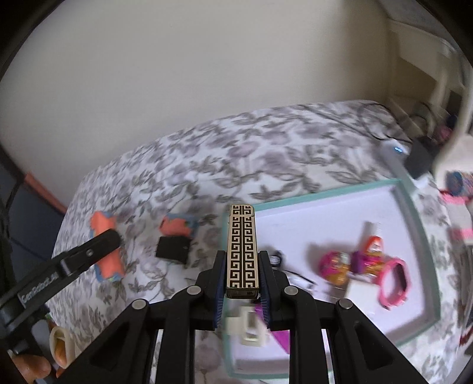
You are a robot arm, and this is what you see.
the gold-and-black patterned lighter - width: 2.0 cm.
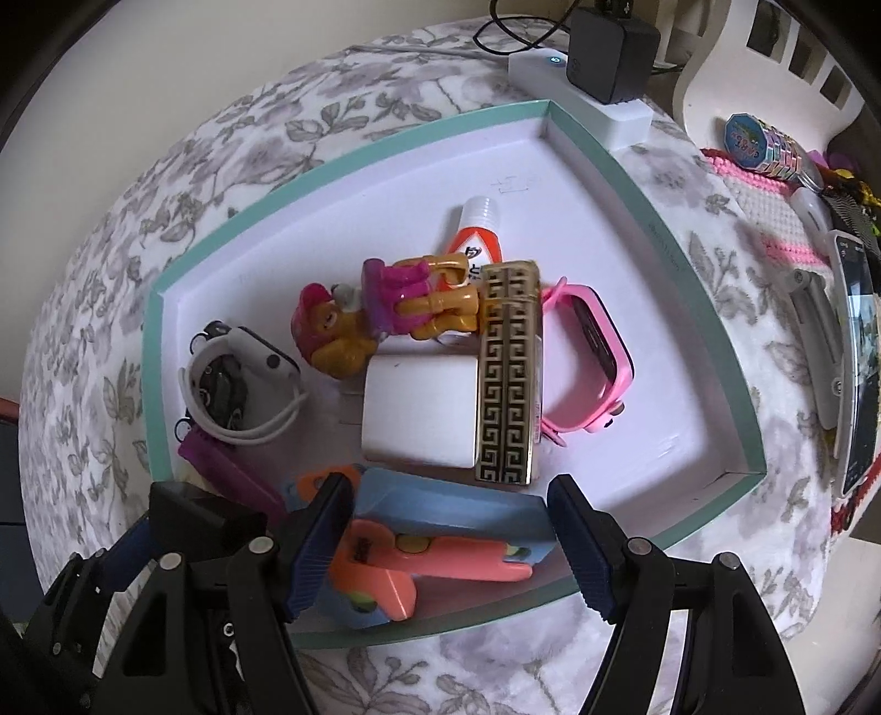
the white charger block at (420, 400) - width: 4.1 cm.
